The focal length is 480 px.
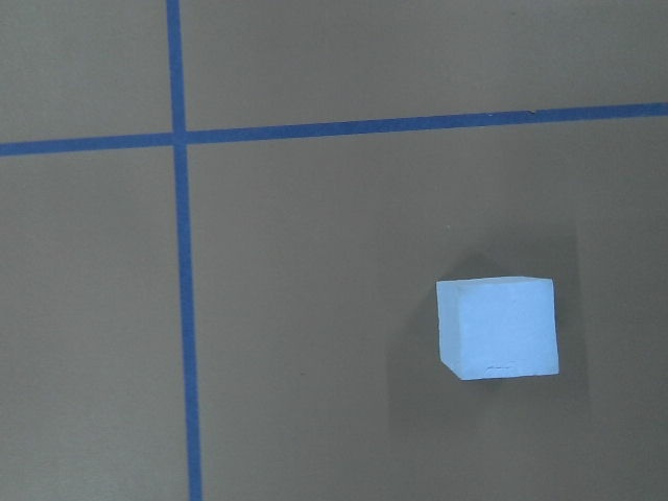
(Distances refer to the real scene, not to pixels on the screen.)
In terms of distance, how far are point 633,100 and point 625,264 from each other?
0.408 ft

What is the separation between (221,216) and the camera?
365 millimetres

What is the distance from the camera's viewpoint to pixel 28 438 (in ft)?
1.191

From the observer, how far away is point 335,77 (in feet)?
1.203

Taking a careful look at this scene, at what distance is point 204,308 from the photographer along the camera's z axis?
1.196ft

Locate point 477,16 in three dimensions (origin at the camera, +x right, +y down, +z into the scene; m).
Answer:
(0.109, -0.179, 0.367)

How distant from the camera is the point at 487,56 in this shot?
1.202 feet

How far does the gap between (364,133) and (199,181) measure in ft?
0.425

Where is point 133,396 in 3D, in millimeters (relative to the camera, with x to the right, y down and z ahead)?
(-151, 108, 364)

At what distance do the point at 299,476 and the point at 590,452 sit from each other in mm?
219

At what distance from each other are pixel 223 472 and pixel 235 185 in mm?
216

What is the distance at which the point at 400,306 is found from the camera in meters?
0.364

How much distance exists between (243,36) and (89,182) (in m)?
0.161

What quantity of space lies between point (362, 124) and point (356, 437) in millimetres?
236

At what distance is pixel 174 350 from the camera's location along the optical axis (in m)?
0.364

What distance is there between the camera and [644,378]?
0.363 m

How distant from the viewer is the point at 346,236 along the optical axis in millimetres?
365

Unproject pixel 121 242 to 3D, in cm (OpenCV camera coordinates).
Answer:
(-16.0, -0.7, 36.5)
